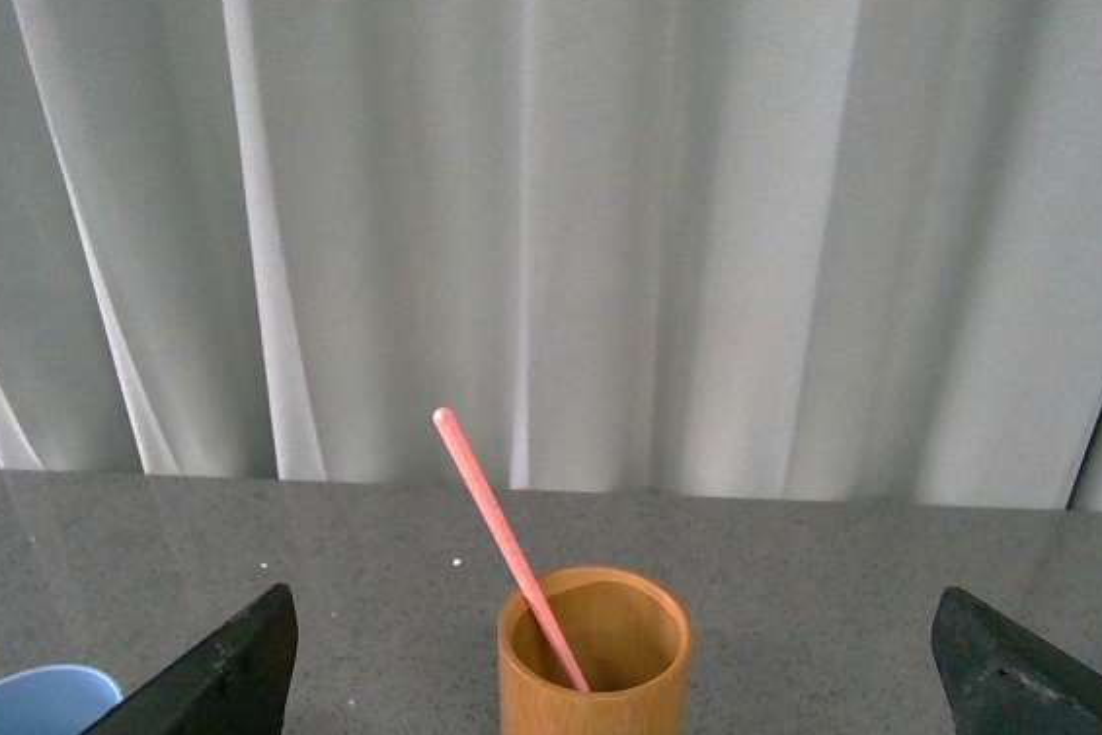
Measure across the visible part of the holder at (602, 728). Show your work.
Real size ≈ 7.4 cm
Edges: (502, 728), (679, 728)
Apparent size = 679 - 502 = 177 px
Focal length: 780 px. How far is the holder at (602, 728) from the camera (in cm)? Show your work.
Distance = focal length * real size / apparent size = 780 * 7.4 / 177 = 32.6 cm
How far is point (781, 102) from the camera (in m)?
0.487
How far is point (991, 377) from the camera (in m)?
0.587
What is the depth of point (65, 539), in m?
0.597
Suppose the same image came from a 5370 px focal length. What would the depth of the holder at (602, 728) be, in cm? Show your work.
Distance = focal length * real size / apparent size = 5370 * 7.4 / 177 = 224.5 cm
